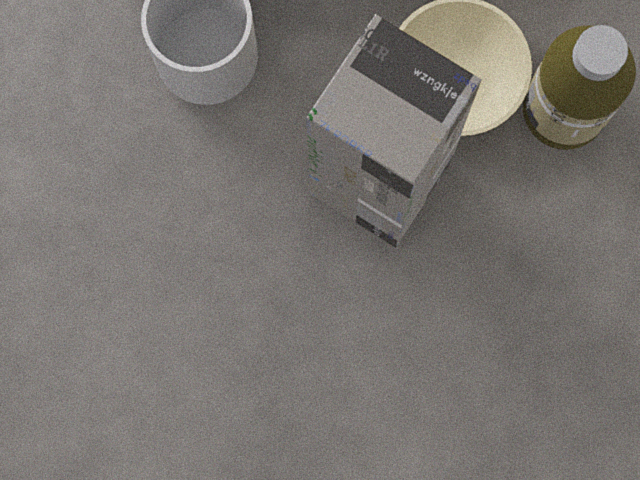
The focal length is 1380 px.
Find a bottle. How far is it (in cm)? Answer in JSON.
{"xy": [579, 86], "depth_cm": 83.0}
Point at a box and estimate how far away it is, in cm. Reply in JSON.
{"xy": [387, 129], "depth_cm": 73.3}
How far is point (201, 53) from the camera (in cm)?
94.2
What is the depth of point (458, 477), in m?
0.896
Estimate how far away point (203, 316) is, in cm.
91.5
